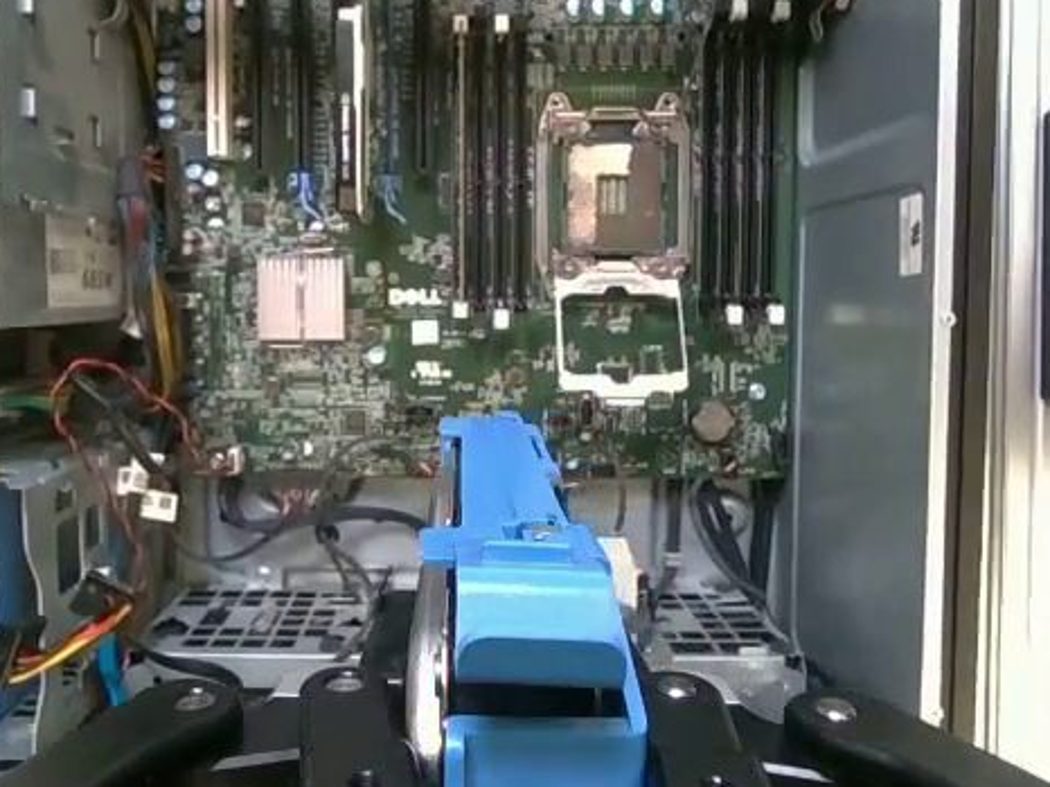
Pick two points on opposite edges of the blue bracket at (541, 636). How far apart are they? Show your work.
True size ≈ 2.0 cm
Edges: (454, 643), (624, 630)
Size in pixels = √((624 - 454)² + (643 - 630)²) = 170 px
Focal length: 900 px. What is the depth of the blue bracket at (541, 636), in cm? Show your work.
Depth = focal length × true size / size in pixels = 900 × 2.0 / 170 = 10.6 cm
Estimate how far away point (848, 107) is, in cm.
40.2
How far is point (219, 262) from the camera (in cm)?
45.9
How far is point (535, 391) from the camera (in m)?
0.459
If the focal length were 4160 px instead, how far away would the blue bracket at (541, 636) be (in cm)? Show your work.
Depth = focal length × true size / size in pixels = 4160 × 2.0 / 170 = 48.9 cm
